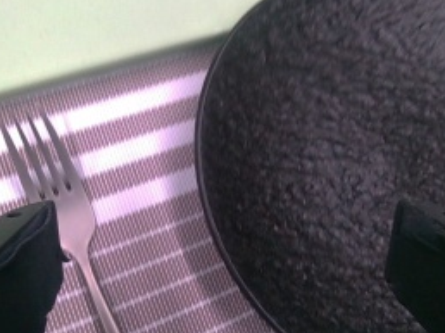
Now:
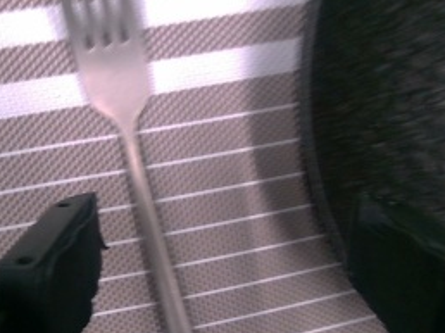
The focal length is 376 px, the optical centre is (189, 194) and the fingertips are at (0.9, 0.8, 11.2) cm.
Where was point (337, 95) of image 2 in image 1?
[232, 199]
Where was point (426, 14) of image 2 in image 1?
[280, 134]
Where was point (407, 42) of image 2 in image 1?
[274, 153]
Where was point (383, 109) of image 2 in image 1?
[272, 201]
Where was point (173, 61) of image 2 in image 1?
[110, 197]
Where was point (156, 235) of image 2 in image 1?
out of view
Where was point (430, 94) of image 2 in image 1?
[302, 184]
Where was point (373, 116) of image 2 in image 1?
[266, 207]
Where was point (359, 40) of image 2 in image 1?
[238, 159]
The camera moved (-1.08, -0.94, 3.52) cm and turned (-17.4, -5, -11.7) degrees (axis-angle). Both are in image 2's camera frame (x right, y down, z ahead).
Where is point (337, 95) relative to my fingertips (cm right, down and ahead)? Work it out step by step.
Match in image 1: (232, 199)
Lens distortion: small
Without the rotation = (232, 199) rotated by (17.4, 5, 11.7) degrees = (278, 94)
Shift in x = 278 - 337 = -59 px
Pixels from centre = 278 - 189 = 89 px
Depth = (focal length * move right - pixels from centre * move ahead) / shift = (376 * (-1.08) - 89 * 3.52) / (-59) = (-406.08 - 313.28) / (-59) = -719.36 / (-59) = 12.2 cm
Right of the camera = (x - centre x) * depth / focal length = (337 - 189) * 12.2 / 376 = 4.8 cm
Down from the camera = (y - centre y) * depth / focal length = (95 - 194) * 12.2 / 376 = -3.2 cm
From the fingertips = (right, down, depth) - fingertips = (4.8, -3.2, 12.2) - (0.9, 0.8, 11.2) = (3.9, -4.0, 1.0) cm
If I closed now, would that point be between the fingertips? no
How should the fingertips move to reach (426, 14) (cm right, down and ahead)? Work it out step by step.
Match in image 1: (280, 134)
Lens distortion: small
Without the rotation = (280, 134) rotated by (17.4, 5, 11.7) degrees = (350, 31)
Shift in x = 350 - 426 = -76 px
Pixels from centre = 350 - 189 = 161 px
Depth = (focal length * move right - pixels from centre * move ahead) / shift = (376 * (-1.08) - 161 * 3.52) / (-76) = (-406.08 - 566.72) / (-76) = -972.8 / (-76) = 12.8 cm
Right of the camera ≈ 8.2 cm
Down from the camera ≈ -6.2 cm
From the fingertips = (right, down, depth) - fingertips = (8.2, -6.2, 12.8) - (0.9, 0.8, 11.2) = (7.3, -7.0, 1.6) cm
If I closed now, would that point be between the fingertips? no
